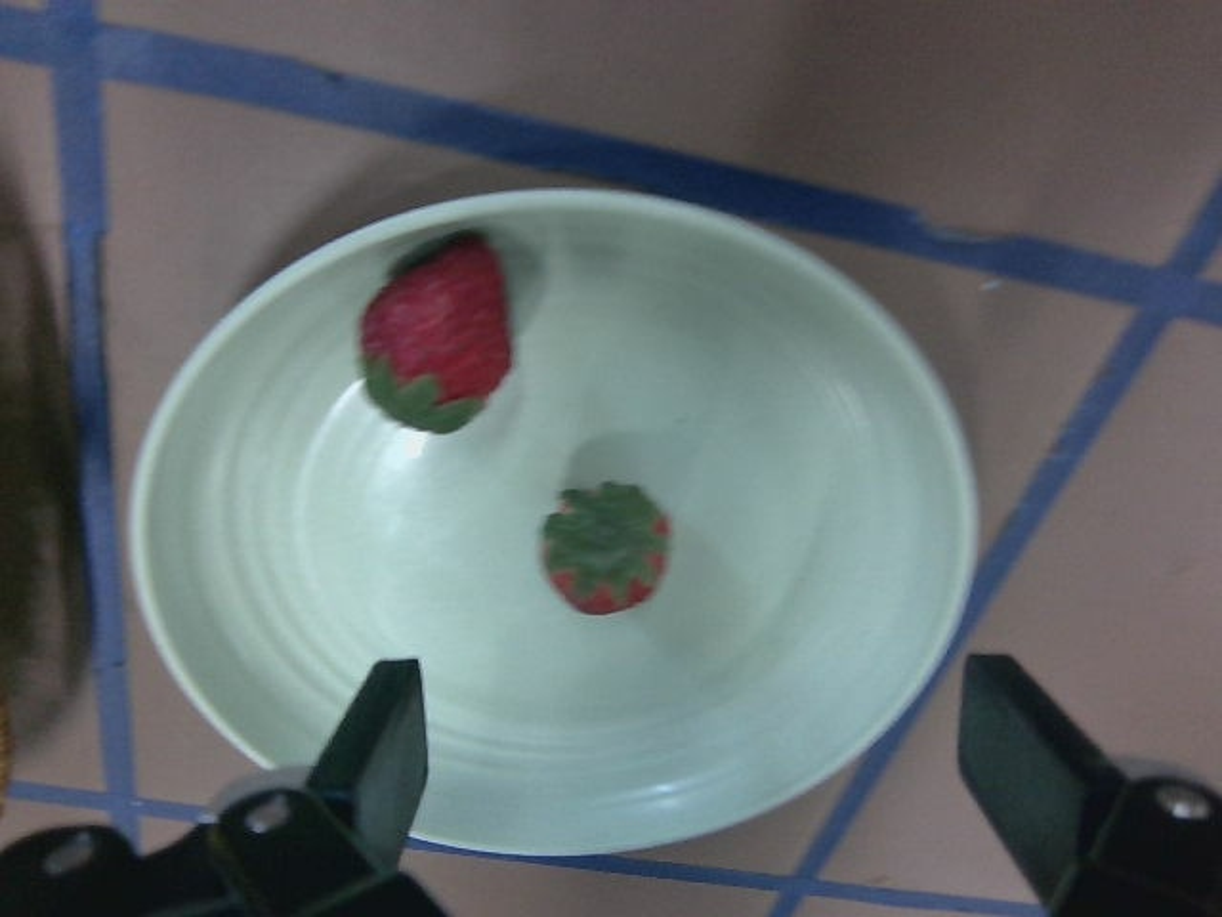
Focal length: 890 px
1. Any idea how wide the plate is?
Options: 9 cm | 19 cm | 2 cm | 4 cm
19 cm
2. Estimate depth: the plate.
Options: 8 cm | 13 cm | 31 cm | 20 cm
20 cm
